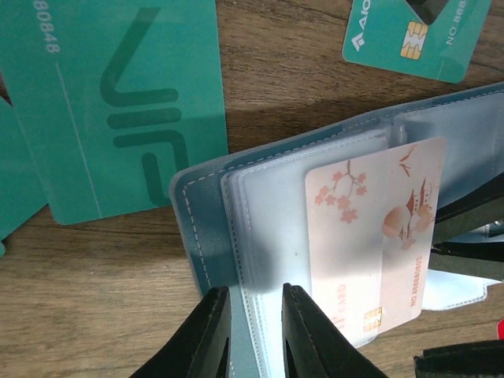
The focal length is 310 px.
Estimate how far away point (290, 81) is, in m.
0.10
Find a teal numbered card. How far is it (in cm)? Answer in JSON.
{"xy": [21, 194], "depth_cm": 8.6}
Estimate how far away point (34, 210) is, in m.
0.09
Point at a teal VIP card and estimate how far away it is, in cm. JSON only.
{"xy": [114, 80], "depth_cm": 8.2}
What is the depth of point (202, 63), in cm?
8.7
